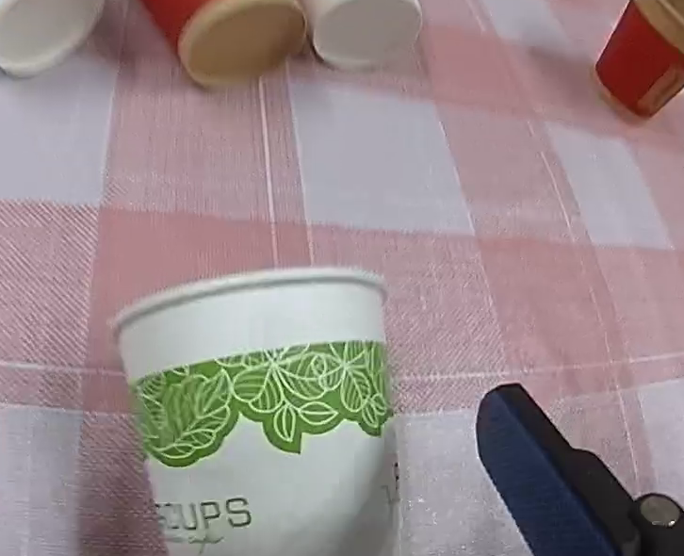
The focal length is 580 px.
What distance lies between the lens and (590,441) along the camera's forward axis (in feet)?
0.722

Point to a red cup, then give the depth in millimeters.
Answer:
(659, 49), 300 millimeters

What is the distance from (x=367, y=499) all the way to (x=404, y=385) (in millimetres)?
86

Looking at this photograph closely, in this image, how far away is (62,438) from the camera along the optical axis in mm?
153

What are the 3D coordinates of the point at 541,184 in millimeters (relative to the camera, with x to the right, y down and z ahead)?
(103, -45, 283)

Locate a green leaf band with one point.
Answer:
[268,394]

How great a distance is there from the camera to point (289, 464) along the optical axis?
0.112m

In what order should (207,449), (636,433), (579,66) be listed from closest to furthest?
(207,449)
(636,433)
(579,66)

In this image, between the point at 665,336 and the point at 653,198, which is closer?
the point at 665,336

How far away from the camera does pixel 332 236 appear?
0.729 feet

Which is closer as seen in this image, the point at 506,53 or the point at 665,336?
the point at 665,336

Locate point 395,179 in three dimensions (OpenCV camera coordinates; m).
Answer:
(0.023, -0.042, 0.248)

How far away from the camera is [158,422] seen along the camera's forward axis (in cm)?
11.9

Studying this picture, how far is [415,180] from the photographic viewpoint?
0.825ft

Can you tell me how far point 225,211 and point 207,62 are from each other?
0.211 ft

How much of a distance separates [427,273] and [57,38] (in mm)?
181

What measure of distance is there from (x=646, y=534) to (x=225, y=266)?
16.0cm

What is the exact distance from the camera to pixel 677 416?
0.245 meters

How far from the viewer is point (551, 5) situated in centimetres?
40.3
